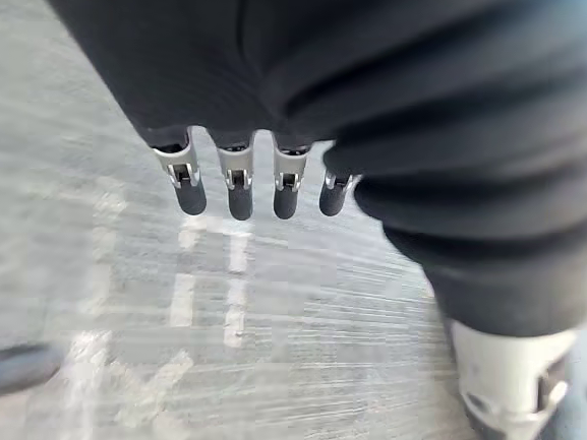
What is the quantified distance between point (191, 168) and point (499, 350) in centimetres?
14.4

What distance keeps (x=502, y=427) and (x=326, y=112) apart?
15.1 cm

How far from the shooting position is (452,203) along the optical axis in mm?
64

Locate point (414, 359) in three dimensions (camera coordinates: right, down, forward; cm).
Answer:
(40.0, 46.0, 100.5)

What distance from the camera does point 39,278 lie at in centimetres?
53.7

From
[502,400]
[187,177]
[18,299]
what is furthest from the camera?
[18,299]

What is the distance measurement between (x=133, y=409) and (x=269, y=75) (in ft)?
2.190

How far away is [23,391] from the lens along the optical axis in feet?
1.596

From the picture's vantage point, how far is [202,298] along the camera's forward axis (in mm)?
668

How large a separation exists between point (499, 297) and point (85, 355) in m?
0.654

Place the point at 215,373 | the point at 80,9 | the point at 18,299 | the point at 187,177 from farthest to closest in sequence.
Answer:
the point at 215,373
the point at 18,299
the point at 187,177
the point at 80,9

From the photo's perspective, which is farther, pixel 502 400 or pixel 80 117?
pixel 80 117

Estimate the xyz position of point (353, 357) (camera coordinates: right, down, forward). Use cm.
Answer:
(17.0, 38.6, 85.8)

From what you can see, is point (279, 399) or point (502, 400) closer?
point (502, 400)

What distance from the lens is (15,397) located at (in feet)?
1.573

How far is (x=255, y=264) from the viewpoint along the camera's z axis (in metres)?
0.765

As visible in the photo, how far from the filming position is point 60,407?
500mm

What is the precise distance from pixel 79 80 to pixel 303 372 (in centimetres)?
83.0

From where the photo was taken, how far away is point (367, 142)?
0.066 m

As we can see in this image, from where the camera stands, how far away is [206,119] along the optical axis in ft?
0.269

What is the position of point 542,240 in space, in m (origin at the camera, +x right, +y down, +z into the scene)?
(0.051, 0.004, 0.062)

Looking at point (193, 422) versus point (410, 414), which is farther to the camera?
point (410, 414)

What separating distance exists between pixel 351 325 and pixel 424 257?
871mm
